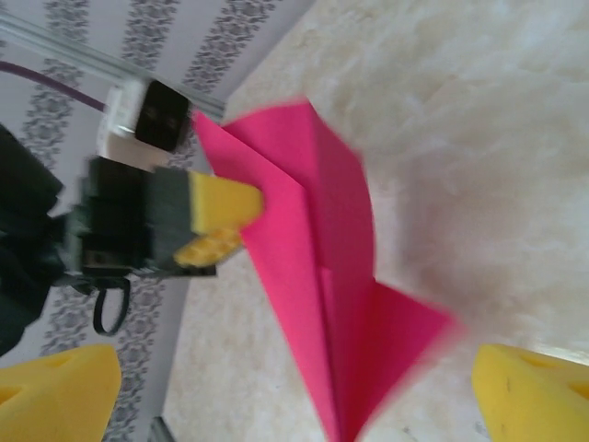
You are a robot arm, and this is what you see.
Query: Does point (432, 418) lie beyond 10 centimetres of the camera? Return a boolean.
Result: True
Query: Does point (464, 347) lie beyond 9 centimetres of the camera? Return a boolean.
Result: True
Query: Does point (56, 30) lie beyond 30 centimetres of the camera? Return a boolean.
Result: True
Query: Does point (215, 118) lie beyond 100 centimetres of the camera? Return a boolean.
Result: False
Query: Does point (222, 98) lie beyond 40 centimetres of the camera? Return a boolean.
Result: True
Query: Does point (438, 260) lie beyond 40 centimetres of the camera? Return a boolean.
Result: False
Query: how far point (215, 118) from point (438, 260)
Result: ~71.1 centimetres.
